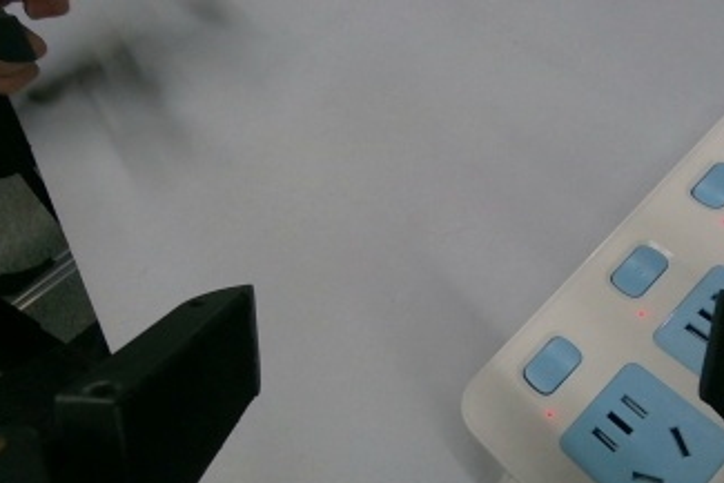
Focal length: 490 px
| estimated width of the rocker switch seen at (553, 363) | 0.4 inches. |
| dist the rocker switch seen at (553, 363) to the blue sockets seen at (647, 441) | 1.3 inches. |
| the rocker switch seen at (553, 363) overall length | 0.7 inches. |
